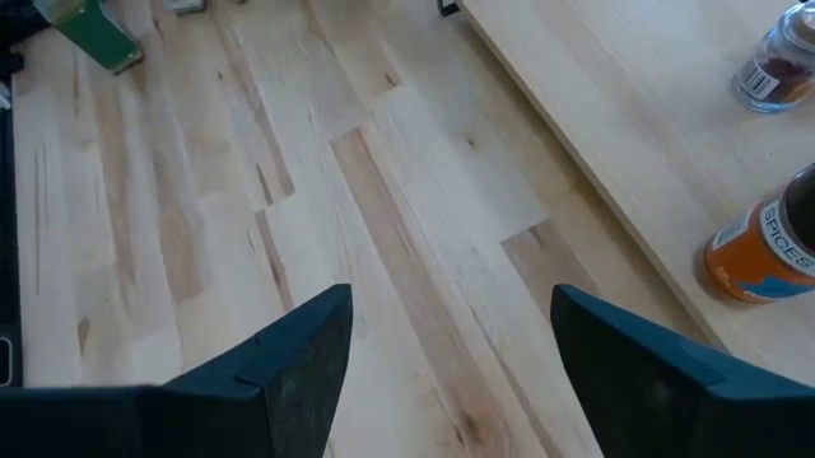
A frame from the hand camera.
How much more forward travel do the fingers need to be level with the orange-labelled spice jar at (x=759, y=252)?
The gripper's remaining advance to be level with the orange-labelled spice jar at (x=759, y=252) is 7.5 centimetres.
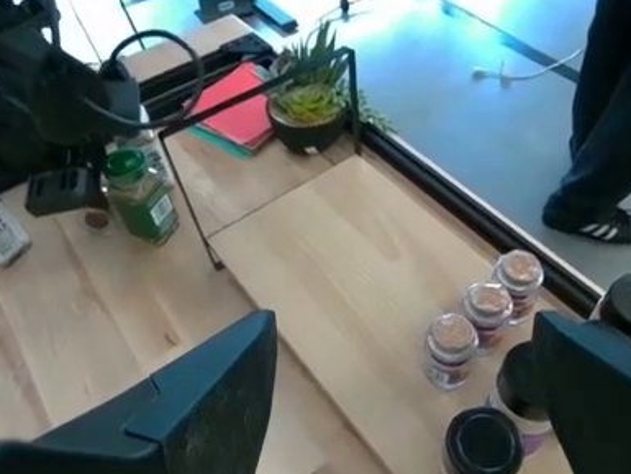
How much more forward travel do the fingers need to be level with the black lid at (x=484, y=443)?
The gripper's remaining advance to be level with the black lid at (x=484, y=443) is 14.5 centimetres.
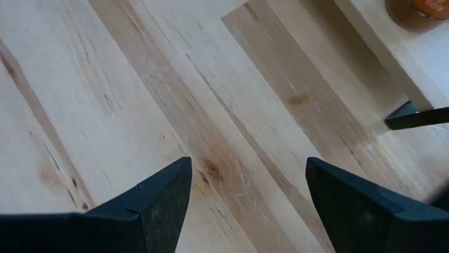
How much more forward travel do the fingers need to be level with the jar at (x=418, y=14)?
The gripper's remaining advance to be level with the jar at (x=418, y=14) is 6.3 centimetres.
